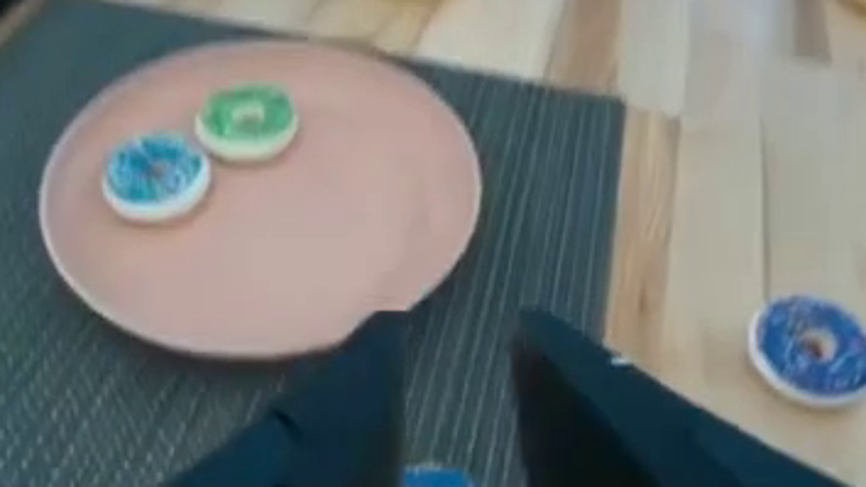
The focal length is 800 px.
(1) If the small blue-iced sprinkled donut at [813, 353] and the small blue sprinkled donut at [155, 170] were accidentally swapped, on which side of the small blue-iced sprinkled donut at [813, 353] would the small blue sprinkled donut at [155, 170] then be, left or right?
Options: left | right
Solution: right
(2) Using pixel coordinates with the origin at the top-left corner, does the small blue-iced sprinkled donut at [813, 353] have a larger x value than the small blue sprinkled donut at [155, 170]?
Options: no | yes
Solution: yes
(3) Reading the photo as a north-up map, which of the small blue-iced sprinkled donut at [813, 353] or the small blue sprinkled donut at [155, 170] would you reach first when walking in from its southern edge?
Options: the small blue sprinkled donut | the small blue-iced sprinkled donut
Solution: the small blue-iced sprinkled donut
